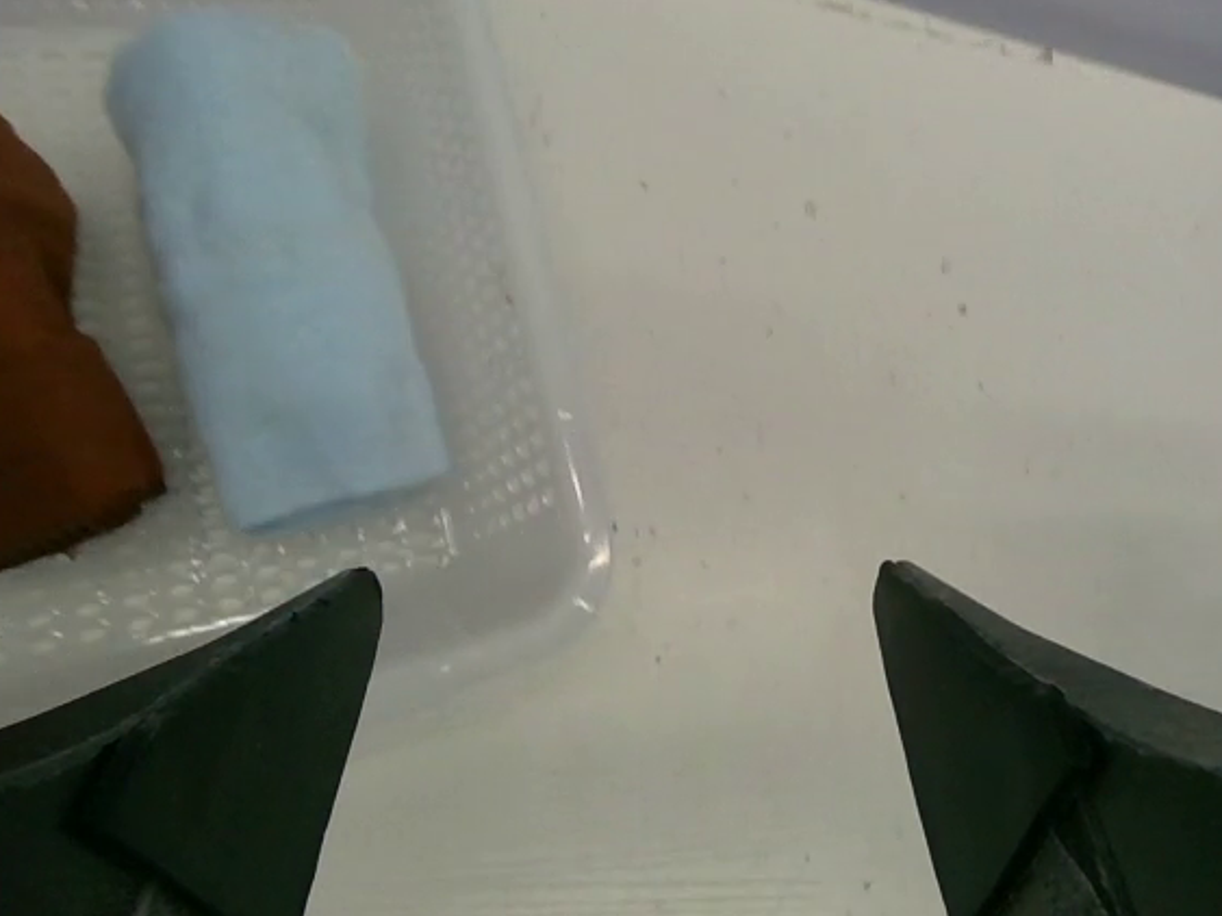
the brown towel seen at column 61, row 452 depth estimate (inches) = 10.6
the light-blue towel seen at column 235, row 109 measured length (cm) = 18.6
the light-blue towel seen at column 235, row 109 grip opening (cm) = 7.8
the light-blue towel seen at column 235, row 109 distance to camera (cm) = 29.8
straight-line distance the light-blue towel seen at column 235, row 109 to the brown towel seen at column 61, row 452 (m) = 0.131
